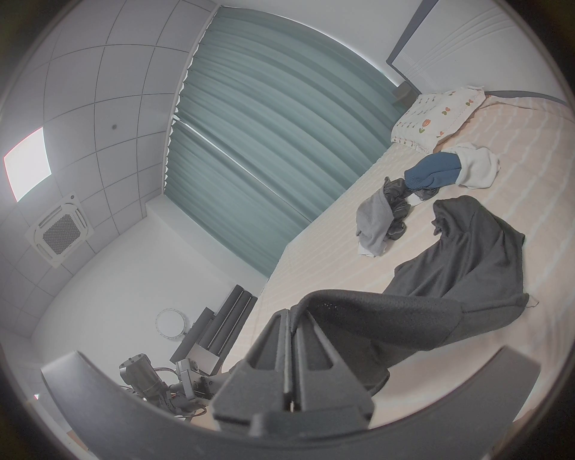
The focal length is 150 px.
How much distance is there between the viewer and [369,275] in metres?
0.443

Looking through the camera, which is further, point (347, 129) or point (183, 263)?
point (183, 263)

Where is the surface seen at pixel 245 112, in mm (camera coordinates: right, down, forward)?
(-465, -1305, 1431)

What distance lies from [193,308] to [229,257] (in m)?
1.149

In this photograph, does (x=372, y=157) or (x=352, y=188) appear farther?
(x=372, y=157)

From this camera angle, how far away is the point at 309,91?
114.8cm

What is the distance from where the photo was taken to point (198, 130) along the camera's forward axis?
170.7 centimetres

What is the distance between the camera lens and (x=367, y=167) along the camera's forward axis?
1.386 meters

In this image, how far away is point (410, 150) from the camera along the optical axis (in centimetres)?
64.9

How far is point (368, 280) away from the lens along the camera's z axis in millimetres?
432

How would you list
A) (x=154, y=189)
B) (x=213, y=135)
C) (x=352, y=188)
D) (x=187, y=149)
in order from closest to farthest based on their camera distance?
(x=352, y=188)
(x=213, y=135)
(x=187, y=149)
(x=154, y=189)

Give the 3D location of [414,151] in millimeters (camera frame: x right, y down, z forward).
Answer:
(664, -411, 606)

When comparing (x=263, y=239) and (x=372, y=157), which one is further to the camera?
(x=263, y=239)

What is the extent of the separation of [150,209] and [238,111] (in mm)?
2505

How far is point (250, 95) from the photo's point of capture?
1.304m

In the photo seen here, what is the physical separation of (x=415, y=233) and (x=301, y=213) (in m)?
1.596

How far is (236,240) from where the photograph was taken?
8.790 ft

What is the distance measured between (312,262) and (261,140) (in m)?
1.436

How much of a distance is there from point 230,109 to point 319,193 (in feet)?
4.735

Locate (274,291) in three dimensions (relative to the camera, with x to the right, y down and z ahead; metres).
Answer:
(-0.093, 0.453, 1.107)

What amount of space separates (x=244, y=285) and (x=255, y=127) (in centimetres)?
252.4

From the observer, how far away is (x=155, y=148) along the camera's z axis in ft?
5.892

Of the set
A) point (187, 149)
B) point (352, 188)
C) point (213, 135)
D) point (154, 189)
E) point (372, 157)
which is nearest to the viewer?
point (352, 188)
